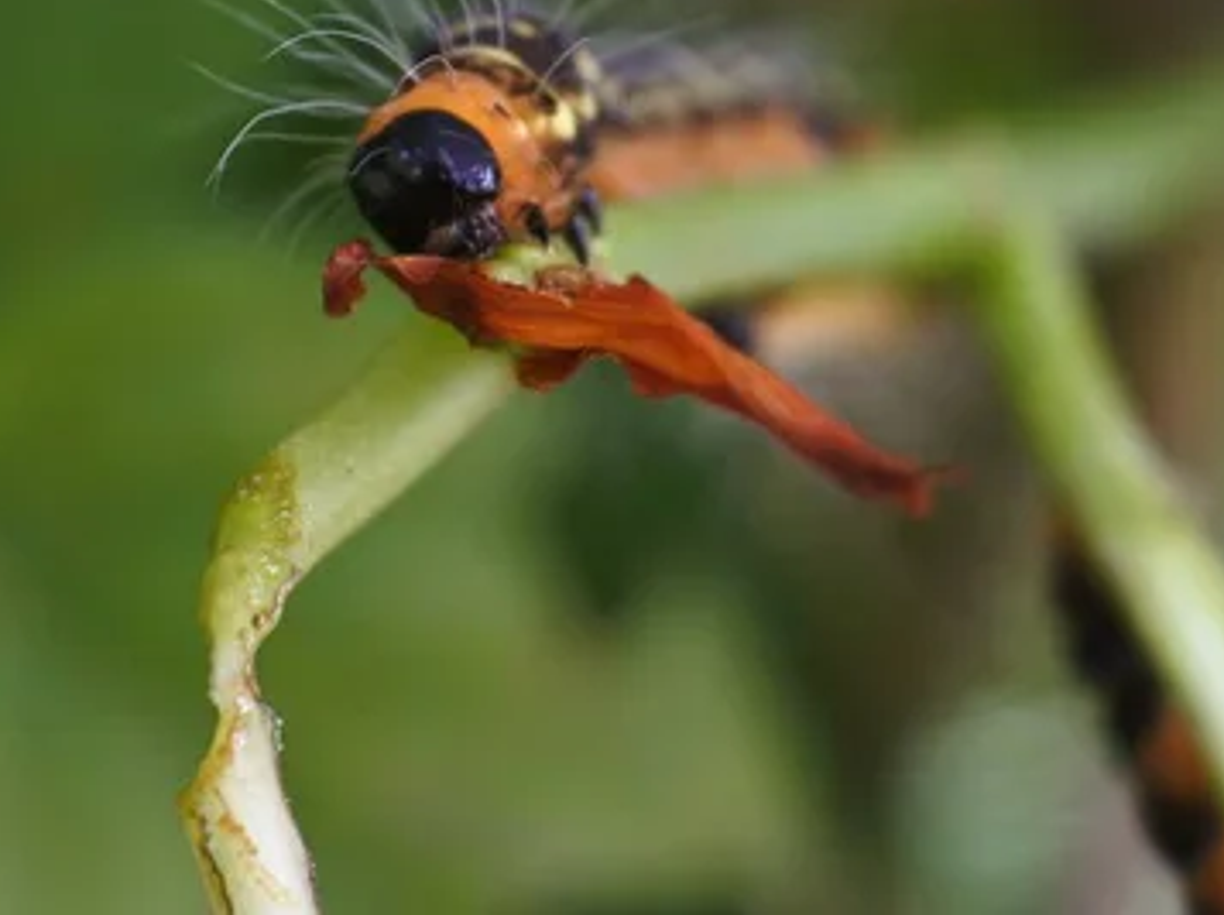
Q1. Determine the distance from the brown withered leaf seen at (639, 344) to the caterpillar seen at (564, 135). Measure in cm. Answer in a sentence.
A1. From the brown withered leaf seen at (639, 344) to the caterpillar seen at (564, 135) it is 1.7 cm.

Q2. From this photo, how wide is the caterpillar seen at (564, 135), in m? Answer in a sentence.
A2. The physical width of the caterpillar seen at (564, 135) comes out to 0.006 m.

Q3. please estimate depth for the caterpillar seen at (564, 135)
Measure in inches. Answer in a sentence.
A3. Measured from the camera, the caterpillar seen at (564, 135) is 4.1 in away.

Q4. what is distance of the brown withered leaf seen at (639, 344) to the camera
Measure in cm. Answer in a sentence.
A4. The brown withered leaf seen at (639, 344) has a depth from the camera of 8.9 cm.

